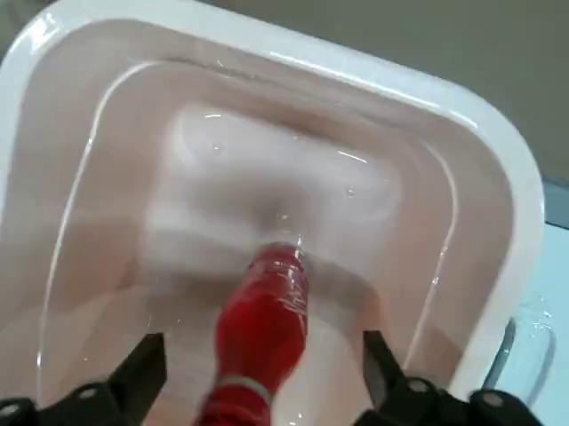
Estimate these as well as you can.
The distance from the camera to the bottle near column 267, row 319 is 17.2 centimetres.
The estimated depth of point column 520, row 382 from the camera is 29.3 centimetres.
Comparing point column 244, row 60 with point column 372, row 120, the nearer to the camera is point column 244, row 60.
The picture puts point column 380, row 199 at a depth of 27.3 centimetres.
